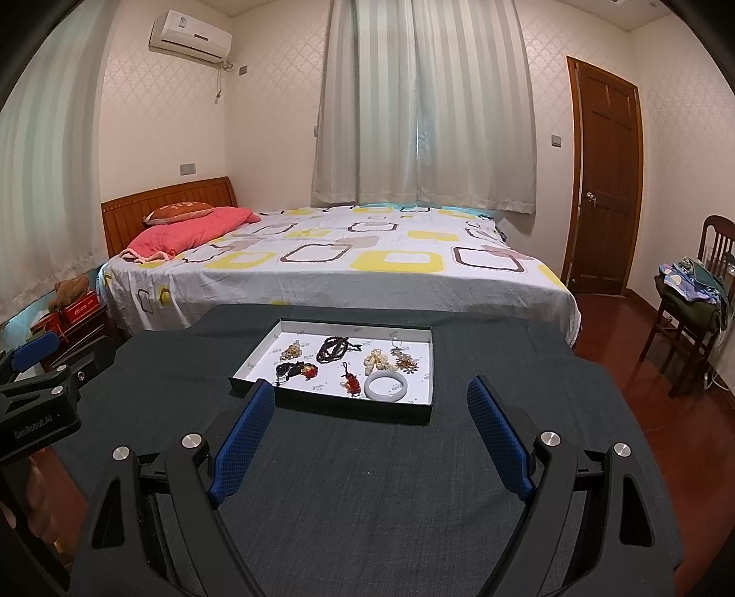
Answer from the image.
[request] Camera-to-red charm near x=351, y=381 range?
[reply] 45.4 cm
